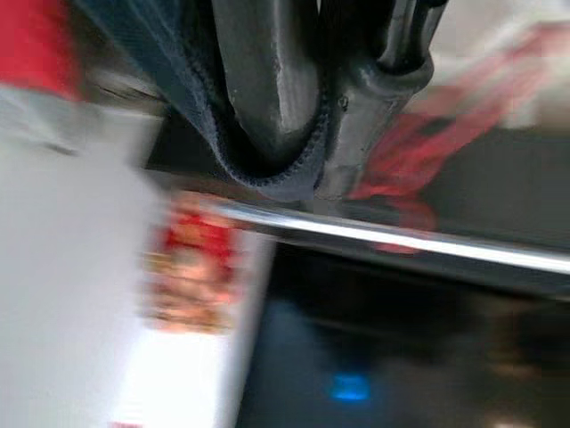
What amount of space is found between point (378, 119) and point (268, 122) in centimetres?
2.0

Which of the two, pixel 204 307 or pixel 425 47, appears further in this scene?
pixel 204 307

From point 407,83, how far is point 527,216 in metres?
0.963

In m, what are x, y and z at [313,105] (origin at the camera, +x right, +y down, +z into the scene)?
(0.005, -0.020, 0.063)

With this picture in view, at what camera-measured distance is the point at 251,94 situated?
0.062 meters

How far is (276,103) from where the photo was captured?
0.062 meters

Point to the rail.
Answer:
[400,239]

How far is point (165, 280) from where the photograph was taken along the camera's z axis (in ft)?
3.326

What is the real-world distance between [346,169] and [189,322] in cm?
98.4

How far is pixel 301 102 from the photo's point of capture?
0.062 m

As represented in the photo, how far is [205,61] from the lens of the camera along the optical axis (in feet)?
0.211

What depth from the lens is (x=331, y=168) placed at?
7.4 centimetres

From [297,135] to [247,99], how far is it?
11 mm

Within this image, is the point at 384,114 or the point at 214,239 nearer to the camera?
the point at 384,114

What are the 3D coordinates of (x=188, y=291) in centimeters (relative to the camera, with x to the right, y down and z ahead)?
(-26.4, 20.0, 98.2)

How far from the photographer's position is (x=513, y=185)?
0.863 metres

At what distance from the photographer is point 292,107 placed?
62 millimetres

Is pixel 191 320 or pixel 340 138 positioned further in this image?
pixel 191 320
